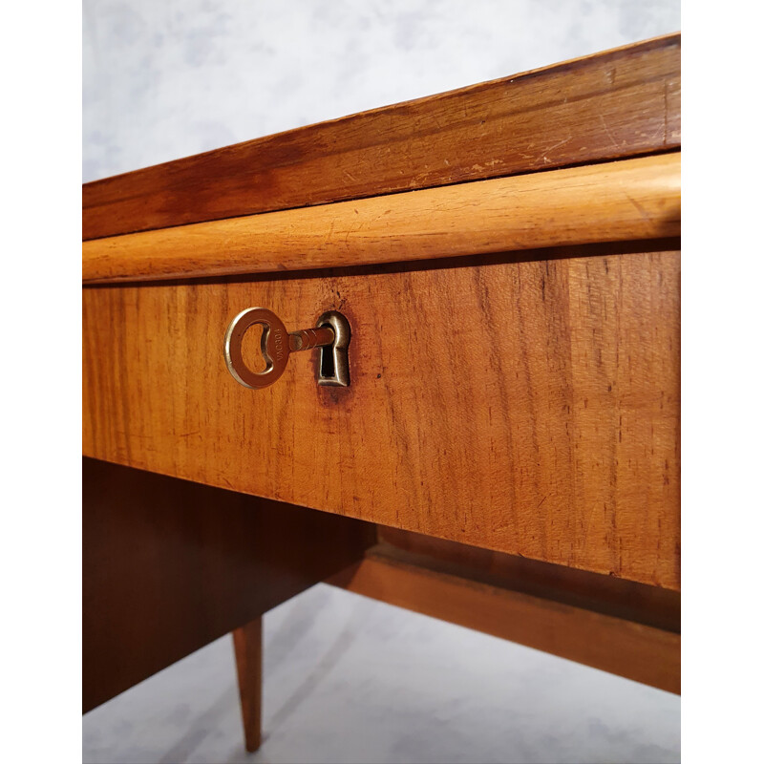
The brass key is roughly 2.5 centimetres across.
The segment joining the brass key at column 287, row 345 and the wooden desk at column 436, row 393 has a length of 6.1 centimetres.
